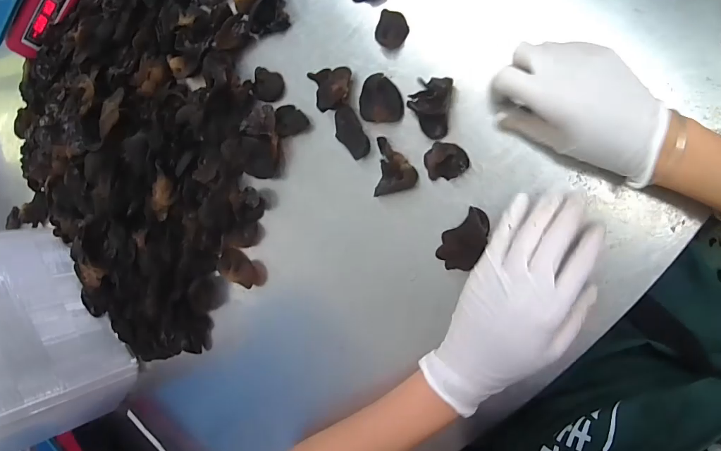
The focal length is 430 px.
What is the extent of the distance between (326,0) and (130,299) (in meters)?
0.366

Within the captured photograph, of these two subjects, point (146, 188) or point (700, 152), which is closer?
point (700, 152)

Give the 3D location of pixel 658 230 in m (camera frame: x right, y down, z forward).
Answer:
(0.221, 0.010, 0.268)

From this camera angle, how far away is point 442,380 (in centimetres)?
28.7

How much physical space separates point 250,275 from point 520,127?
25.9 centimetres

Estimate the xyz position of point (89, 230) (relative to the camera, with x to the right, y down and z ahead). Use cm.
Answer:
(-29.0, 1.4, 40.0)

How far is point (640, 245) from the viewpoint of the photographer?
0.900 ft

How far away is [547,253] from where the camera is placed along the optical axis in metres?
0.263

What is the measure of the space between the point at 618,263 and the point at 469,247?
0.381 feet

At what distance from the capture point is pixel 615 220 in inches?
10.96

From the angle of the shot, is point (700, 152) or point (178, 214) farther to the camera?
point (178, 214)

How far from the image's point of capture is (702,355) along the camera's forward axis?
0.962 ft

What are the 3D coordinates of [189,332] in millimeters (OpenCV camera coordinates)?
(-174, 113, 411)

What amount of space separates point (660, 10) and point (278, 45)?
33.7 cm

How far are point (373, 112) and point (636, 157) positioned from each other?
0.647 feet

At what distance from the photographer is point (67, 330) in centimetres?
40.0

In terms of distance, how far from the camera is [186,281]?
399mm

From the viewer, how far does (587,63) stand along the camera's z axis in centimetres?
23.8

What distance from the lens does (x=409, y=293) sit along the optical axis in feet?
1.112

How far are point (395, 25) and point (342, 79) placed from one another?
0.201 ft
